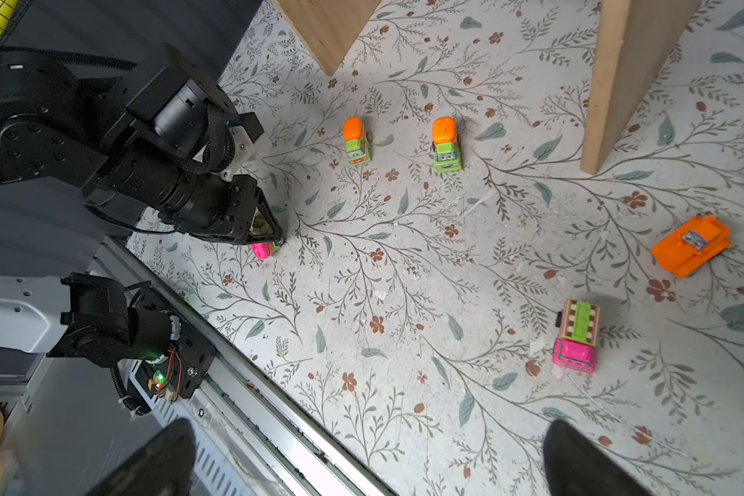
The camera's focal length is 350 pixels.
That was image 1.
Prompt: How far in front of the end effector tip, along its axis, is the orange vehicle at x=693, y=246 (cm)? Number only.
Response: 16.6

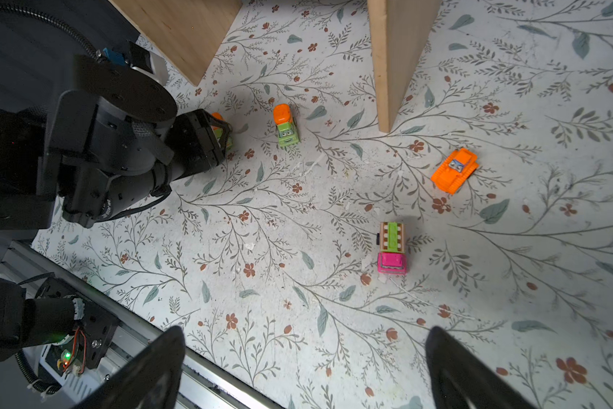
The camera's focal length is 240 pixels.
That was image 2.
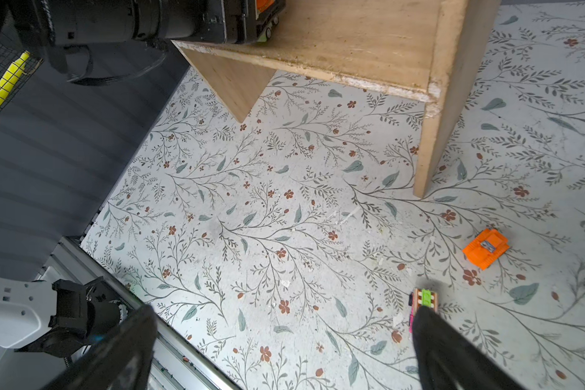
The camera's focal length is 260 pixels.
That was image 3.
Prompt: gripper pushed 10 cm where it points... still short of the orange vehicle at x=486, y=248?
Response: Yes

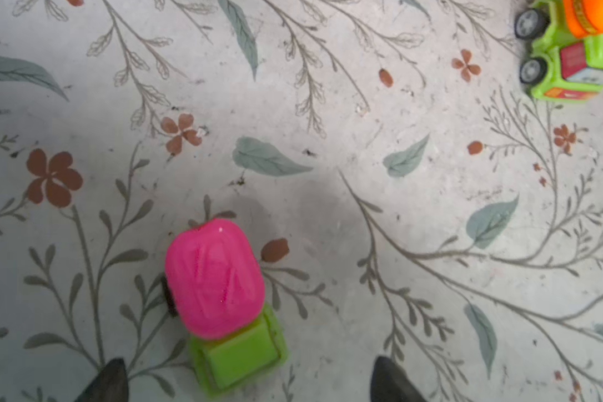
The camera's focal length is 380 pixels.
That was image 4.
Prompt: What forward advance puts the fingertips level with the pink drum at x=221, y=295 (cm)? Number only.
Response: 1.5

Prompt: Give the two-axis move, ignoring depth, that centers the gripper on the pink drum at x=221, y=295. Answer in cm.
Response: 0.6 to the left; 1.2 up

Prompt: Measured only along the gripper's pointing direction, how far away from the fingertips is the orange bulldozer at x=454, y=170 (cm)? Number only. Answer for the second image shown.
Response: 18.0

